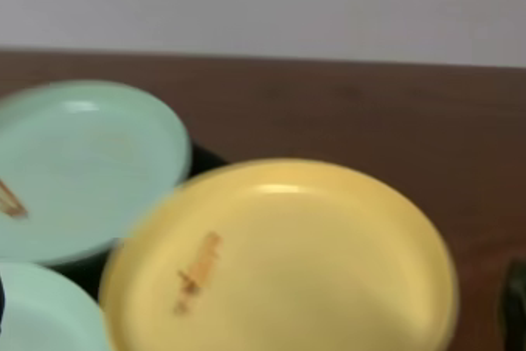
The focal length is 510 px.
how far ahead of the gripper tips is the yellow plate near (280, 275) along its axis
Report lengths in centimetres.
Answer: 15.9 centimetres
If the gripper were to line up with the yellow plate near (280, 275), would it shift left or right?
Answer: right
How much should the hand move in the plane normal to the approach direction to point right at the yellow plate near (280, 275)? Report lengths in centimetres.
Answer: right 2.0 centimetres and down 13.6 centimetres
